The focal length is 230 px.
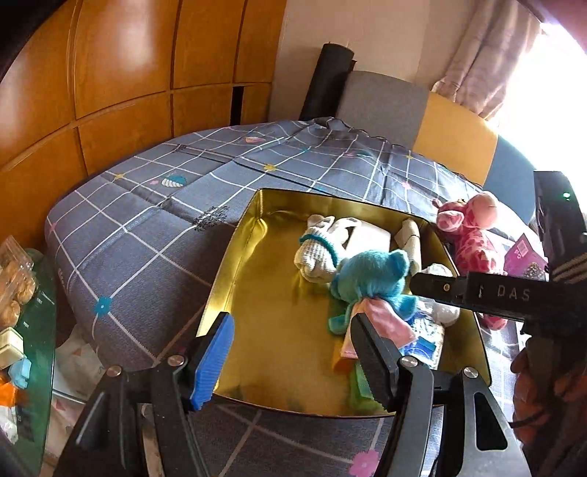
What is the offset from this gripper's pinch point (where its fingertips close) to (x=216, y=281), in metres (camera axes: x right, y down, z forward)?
(-0.064, -0.013, 0.056)

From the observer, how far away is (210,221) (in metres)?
0.321

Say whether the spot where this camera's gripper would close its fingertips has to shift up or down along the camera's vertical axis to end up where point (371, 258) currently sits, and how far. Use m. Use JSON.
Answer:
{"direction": "up", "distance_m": 0.032}

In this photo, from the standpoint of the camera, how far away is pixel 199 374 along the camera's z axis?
6.8cm

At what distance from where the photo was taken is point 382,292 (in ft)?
0.656

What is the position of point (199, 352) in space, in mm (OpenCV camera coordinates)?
(-37, 39, 79)

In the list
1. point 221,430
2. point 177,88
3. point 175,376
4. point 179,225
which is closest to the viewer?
point 175,376

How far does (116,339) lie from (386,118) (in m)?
1.097

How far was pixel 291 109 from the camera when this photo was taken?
3.794ft

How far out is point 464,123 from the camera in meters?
0.632

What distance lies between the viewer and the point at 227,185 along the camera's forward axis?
39.9 centimetres

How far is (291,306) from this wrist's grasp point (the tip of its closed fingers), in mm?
109

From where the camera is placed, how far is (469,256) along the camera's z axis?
10.18 inches

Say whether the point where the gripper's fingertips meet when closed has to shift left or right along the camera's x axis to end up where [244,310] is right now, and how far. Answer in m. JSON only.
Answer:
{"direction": "left", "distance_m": 0.049}

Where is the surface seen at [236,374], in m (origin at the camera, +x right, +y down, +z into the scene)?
(-0.049, 0.106, 0.177)

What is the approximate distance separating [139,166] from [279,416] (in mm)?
593

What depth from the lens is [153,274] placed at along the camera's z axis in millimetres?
237

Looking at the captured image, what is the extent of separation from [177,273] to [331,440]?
0.242 meters

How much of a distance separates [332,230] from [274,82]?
132.4 cm

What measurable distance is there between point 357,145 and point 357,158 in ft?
0.518

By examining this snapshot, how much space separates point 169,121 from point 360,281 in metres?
0.875

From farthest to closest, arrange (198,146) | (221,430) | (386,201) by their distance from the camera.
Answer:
(198,146)
(386,201)
(221,430)

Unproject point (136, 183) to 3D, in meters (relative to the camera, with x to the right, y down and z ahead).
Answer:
(-0.331, -0.155, 0.380)

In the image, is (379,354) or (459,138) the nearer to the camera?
(379,354)

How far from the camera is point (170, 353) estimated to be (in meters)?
0.177

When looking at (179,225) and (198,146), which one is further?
(198,146)
